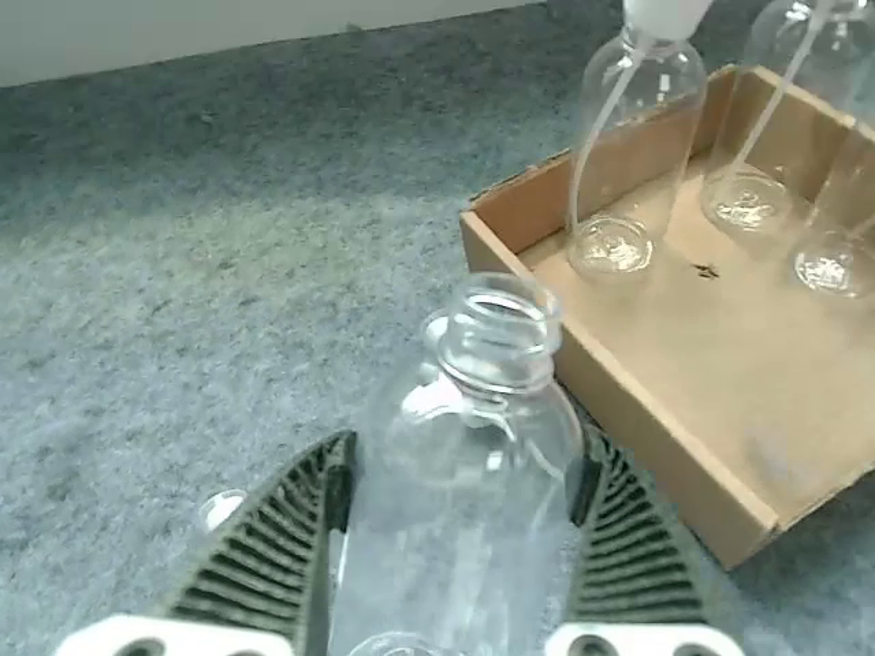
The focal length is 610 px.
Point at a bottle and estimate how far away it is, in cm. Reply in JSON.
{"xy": [645, 71], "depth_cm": 19.6}
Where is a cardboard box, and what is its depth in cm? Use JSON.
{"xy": [733, 379], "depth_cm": 23.2}
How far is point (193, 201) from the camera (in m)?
0.323
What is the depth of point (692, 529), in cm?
20.1
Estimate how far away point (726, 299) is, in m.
0.253
